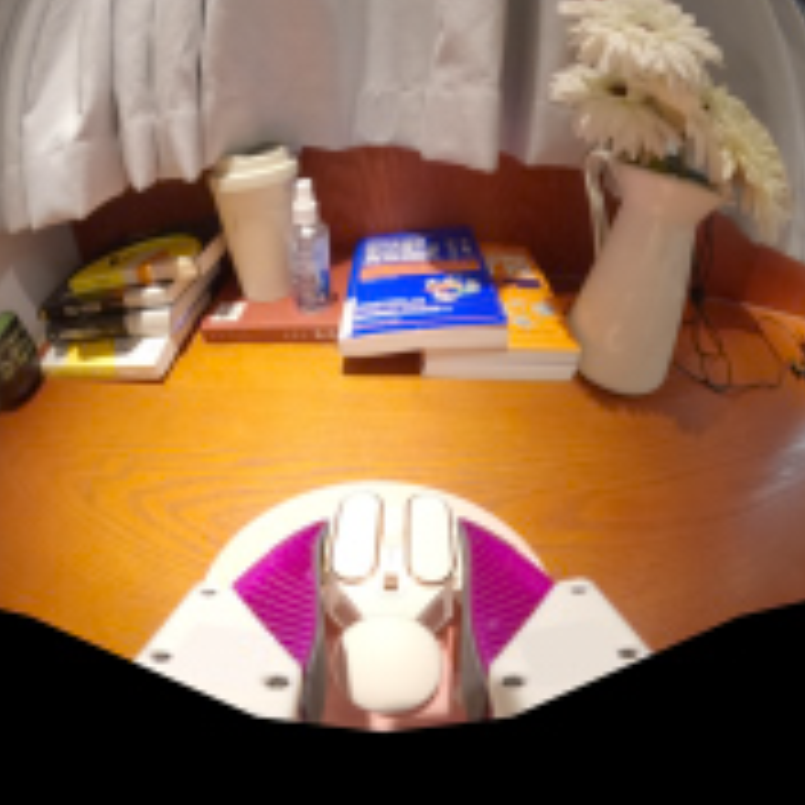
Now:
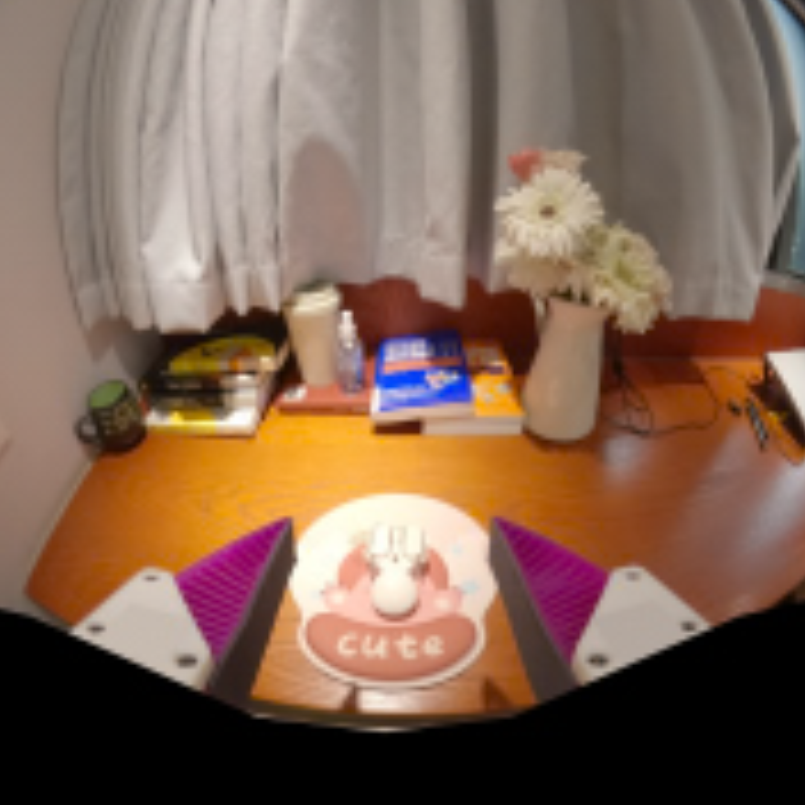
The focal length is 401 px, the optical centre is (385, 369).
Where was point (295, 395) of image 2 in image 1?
[228, 315]
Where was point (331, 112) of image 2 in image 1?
out of view
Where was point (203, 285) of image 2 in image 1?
[81, 146]
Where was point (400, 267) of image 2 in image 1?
[390, 131]
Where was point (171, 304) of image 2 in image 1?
[43, 184]
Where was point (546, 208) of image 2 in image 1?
[642, 23]
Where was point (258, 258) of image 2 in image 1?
[166, 99]
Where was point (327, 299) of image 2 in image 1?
[274, 164]
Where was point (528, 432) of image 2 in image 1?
[582, 378]
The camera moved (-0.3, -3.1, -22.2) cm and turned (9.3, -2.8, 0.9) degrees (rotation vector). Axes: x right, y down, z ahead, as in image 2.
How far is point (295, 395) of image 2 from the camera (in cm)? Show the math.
In image 1: (228, 315)
Lens distortion: too large to triangulate
Estimated depth ~ 64.5 cm
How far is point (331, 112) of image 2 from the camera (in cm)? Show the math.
In image 1: out of view, so can't triangulate
Estimated depth ~ 42.9 cm
